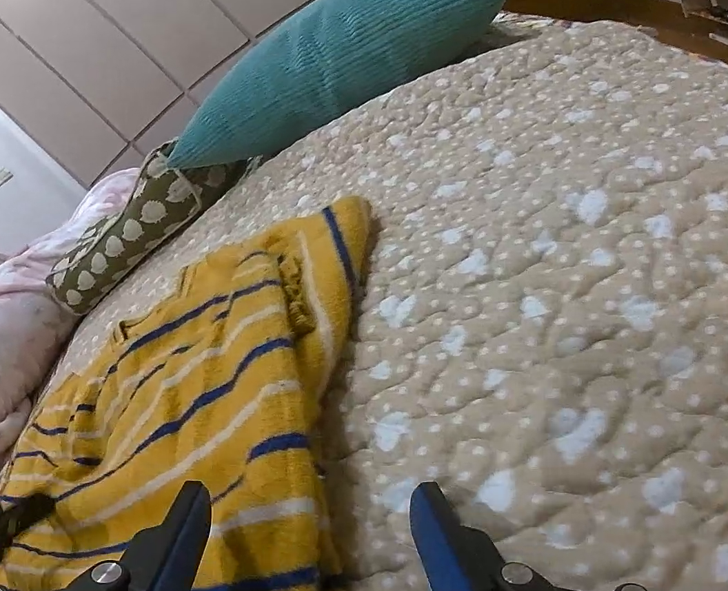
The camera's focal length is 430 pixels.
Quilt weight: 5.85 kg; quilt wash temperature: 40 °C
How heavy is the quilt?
5.85 kg
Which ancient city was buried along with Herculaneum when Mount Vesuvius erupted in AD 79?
Pompeii
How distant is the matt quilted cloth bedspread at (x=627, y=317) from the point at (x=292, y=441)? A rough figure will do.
12 centimeters.
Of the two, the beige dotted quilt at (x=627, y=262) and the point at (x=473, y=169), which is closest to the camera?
The beige dotted quilt at (x=627, y=262).
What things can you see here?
I can see a striped garment, a quilted bed cover, a teal pillow, a green patterned cushion, some pale pink bedding and two gripper fingers.
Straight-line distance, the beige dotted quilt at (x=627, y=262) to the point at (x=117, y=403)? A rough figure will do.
26 centimeters.
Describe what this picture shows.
A striped yellow garment lies on a quilted bed cover with pillows and bundled bedding behind it, seen from just above a gripper's dark fingers.
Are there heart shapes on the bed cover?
Yes, there are pale hearts scattered across it.
